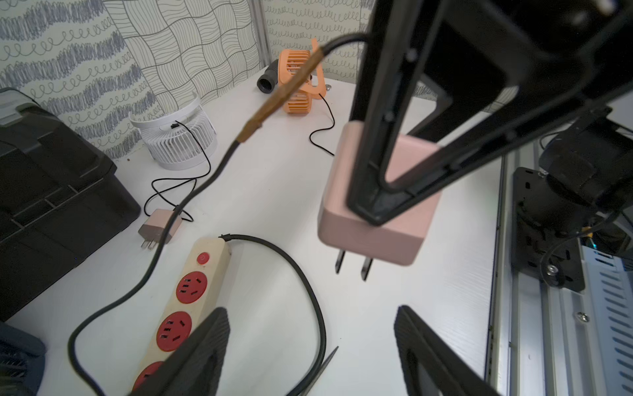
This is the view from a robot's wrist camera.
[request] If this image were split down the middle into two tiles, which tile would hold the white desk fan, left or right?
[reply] left
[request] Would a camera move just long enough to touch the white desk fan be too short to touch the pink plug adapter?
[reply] no
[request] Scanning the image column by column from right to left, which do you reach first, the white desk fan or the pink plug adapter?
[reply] the pink plug adapter
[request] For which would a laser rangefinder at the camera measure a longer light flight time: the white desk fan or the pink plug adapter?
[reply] the white desk fan
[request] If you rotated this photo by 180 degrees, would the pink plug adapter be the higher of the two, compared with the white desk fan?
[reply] yes
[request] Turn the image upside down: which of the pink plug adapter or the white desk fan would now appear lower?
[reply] the white desk fan
